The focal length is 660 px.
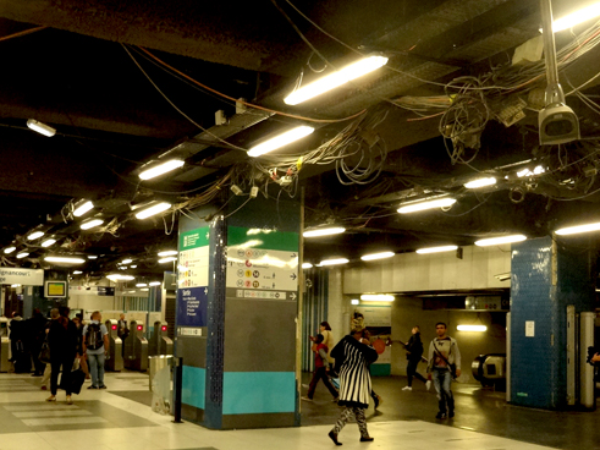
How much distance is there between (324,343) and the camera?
12.5m

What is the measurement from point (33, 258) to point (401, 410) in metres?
13.1

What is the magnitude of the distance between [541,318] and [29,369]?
12756 millimetres

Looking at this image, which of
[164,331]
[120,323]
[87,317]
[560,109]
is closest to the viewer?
[560,109]

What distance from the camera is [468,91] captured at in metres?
5.34

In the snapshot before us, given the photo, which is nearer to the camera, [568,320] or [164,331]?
[568,320]

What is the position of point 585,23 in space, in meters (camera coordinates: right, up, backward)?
(1.98, 1.38, -4.79)

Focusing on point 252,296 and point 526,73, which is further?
point 252,296

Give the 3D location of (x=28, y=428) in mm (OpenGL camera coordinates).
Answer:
(-3546, -2656, -8245)

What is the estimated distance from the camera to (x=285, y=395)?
936 cm

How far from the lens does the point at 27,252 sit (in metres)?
18.1

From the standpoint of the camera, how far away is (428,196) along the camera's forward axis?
10.2 metres

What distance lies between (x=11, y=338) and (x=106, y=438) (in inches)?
415

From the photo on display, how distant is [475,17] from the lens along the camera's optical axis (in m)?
4.74

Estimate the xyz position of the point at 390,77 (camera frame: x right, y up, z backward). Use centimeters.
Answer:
(71, 116, -536)

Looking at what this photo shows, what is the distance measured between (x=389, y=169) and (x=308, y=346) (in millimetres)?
12478

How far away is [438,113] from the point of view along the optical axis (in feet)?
19.7

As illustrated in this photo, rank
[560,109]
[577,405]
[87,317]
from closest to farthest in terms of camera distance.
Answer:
[560,109]
[577,405]
[87,317]

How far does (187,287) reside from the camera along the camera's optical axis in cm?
993

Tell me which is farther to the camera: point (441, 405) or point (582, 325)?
point (582, 325)

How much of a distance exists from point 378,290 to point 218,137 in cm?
1168

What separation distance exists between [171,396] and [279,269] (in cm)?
250

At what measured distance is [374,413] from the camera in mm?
11134
